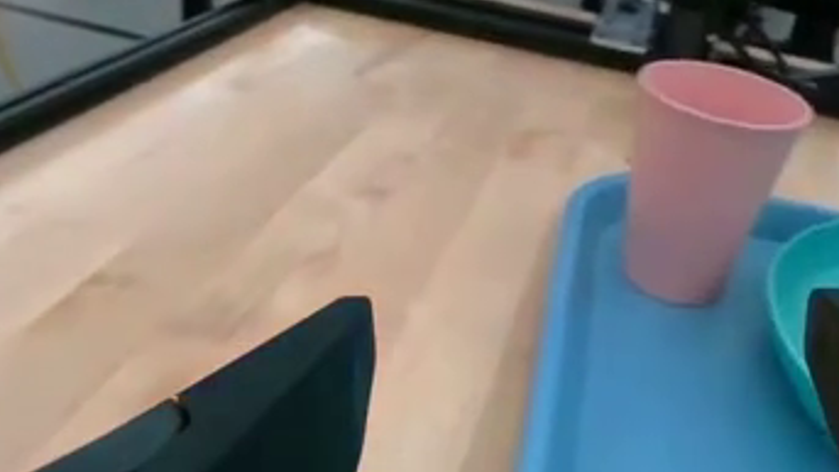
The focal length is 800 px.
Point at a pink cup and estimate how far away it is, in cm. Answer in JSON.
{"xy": [713, 172], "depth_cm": 37.5}
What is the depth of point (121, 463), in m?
0.063
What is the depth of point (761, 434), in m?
0.335
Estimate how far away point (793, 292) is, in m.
0.400
